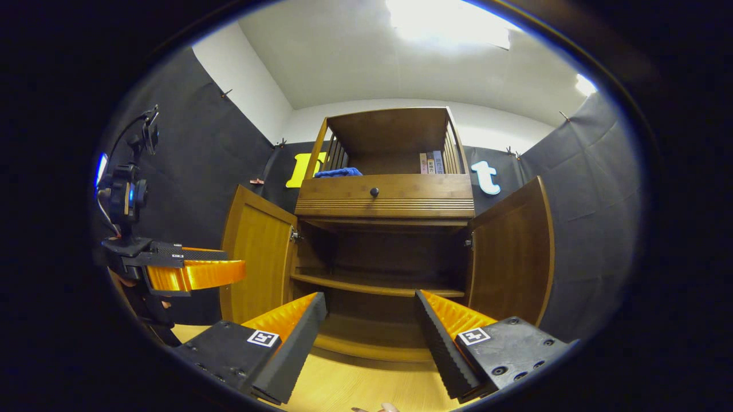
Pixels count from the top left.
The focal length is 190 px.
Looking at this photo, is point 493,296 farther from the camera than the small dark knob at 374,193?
no
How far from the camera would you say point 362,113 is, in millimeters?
804
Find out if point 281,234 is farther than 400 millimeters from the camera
yes
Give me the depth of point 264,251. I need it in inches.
17.4
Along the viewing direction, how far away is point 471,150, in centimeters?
112.7
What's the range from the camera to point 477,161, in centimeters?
107.9
